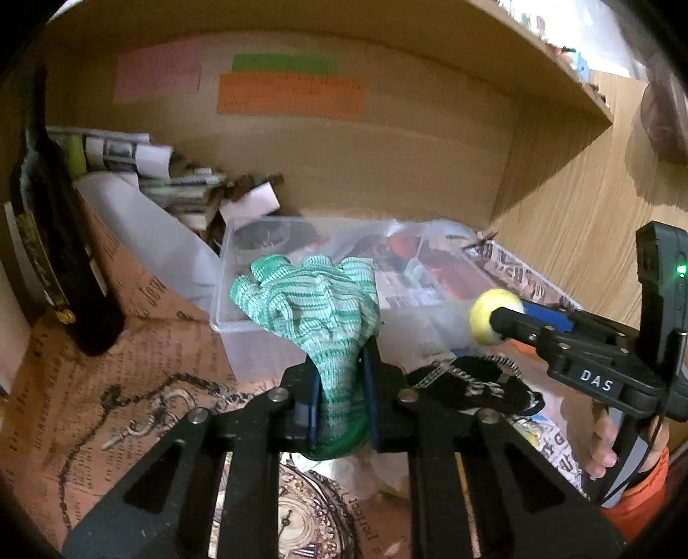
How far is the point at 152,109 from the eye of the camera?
240 millimetres

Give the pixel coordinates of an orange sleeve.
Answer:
(637,503)

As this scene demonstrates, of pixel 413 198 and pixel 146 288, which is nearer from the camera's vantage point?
pixel 146 288

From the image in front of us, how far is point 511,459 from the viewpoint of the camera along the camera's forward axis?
48 mm

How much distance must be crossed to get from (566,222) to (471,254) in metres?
0.214

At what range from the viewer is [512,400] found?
0.152 metres

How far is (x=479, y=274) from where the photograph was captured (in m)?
0.255

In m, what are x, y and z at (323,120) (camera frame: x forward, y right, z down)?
(0.327, -0.029, -0.224)

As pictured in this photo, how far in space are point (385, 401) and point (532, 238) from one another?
0.469m

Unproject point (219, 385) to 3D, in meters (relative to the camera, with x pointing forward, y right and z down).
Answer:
(0.185, -0.101, 0.086)

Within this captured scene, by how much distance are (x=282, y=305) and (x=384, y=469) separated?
14.1cm

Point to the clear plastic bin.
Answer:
[241,325]

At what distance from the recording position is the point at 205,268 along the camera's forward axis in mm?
267

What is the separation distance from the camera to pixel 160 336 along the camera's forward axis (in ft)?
0.677

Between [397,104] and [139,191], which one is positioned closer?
[139,191]

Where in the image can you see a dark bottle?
[60,267]

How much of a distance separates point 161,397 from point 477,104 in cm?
58.3

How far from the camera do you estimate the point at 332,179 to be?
0.383 metres

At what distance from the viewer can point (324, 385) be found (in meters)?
0.085

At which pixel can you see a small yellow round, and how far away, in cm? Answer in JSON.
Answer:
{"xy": [485, 314], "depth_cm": 18.0}

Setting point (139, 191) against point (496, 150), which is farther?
point (496, 150)
